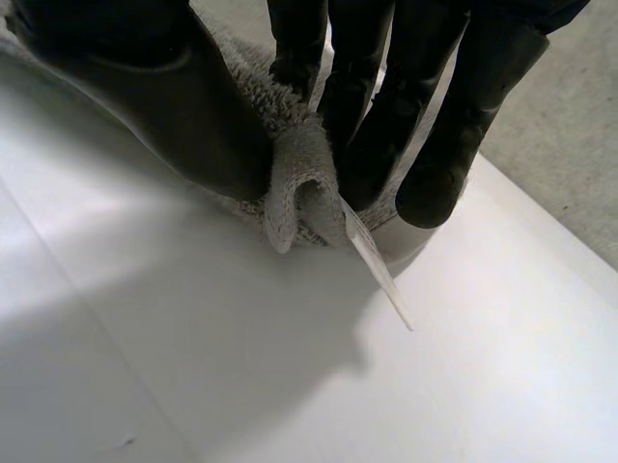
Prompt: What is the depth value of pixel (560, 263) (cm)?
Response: It's roughly 37.2 centimetres from the lens.

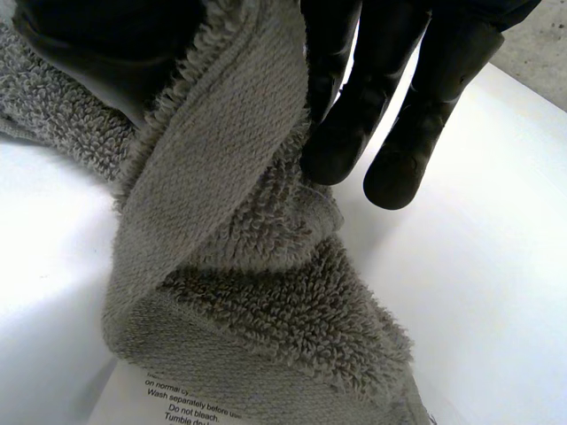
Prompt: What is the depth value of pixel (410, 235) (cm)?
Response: It's roughly 18.6 centimetres from the lens.

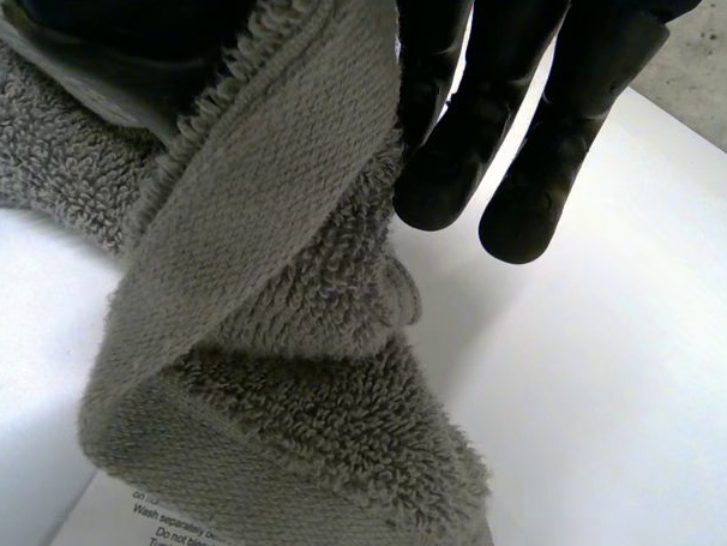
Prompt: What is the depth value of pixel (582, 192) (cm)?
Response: It's roughly 29.9 centimetres from the lens.

